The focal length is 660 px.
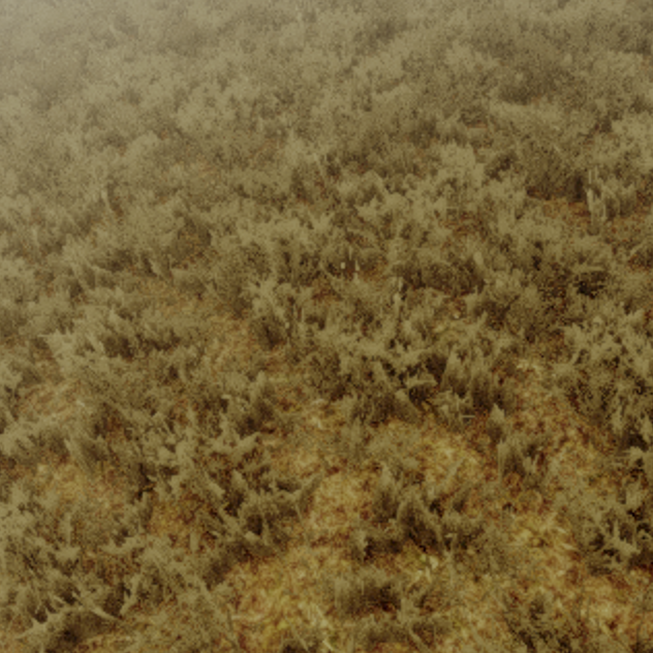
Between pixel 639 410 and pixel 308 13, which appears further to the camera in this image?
pixel 308 13

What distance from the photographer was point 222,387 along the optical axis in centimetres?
406

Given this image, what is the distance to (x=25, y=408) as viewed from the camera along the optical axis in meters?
4.53

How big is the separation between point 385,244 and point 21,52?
6765 millimetres

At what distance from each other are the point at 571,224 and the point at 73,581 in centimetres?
415

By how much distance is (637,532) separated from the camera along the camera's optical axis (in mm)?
3560

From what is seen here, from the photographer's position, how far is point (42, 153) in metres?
6.62

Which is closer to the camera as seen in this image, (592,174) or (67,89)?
(592,174)

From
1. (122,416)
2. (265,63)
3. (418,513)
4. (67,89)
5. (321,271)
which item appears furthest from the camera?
(67,89)

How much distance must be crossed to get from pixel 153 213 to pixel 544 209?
311cm

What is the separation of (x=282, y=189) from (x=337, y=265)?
85 cm

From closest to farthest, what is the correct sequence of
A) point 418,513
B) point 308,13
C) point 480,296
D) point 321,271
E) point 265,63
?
point 418,513 → point 480,296 → point 321,271 → point 265,63 → point 308,13

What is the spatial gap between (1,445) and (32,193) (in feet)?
8.64

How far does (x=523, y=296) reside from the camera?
419cm

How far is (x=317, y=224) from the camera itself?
181 inches

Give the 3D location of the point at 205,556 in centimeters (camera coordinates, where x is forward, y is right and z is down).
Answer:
(346, -62, 113)

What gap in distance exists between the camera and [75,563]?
3.71 m

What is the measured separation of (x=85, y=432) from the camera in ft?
13.0

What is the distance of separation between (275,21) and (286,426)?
6.05m

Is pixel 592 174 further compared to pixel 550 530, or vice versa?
pixel 592 174

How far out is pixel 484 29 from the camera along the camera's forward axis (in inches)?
270

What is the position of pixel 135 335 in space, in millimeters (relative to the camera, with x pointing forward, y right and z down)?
(4689, -1381, 52)

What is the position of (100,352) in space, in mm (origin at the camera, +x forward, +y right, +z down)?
(4442, -1550, 163)
